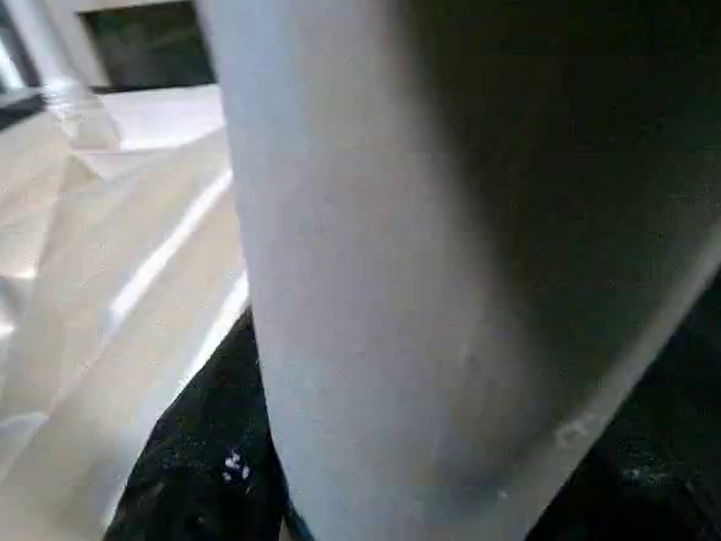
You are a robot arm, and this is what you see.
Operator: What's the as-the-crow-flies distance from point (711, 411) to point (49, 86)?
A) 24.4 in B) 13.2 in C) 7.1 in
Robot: A
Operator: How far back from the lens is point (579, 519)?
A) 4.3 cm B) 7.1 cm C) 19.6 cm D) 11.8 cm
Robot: B
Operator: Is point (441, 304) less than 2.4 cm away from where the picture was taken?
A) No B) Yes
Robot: A
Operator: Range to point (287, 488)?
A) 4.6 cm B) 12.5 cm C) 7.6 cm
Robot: C
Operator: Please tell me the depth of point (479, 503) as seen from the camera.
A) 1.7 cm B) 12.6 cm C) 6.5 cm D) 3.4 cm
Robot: C
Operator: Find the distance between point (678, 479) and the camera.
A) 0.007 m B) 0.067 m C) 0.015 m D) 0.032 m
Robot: B
